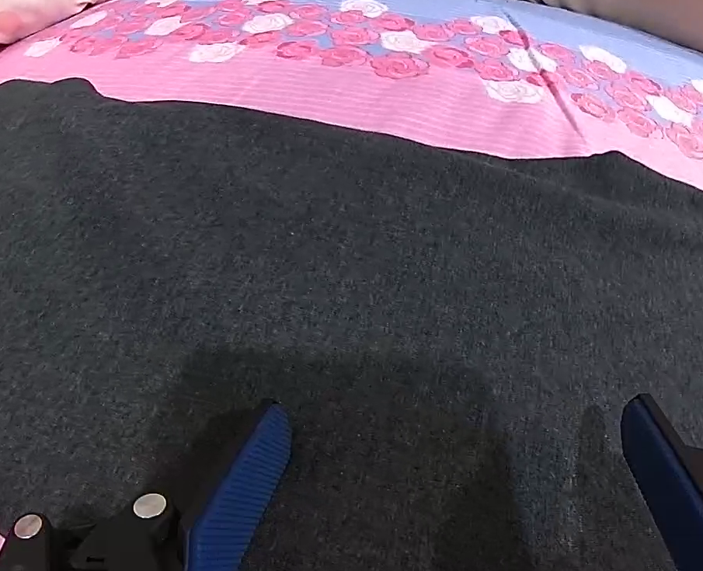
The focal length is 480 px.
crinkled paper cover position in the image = can't see any crinkled paper cover
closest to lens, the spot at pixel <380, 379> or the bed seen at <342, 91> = spot at pixel <380, 379>
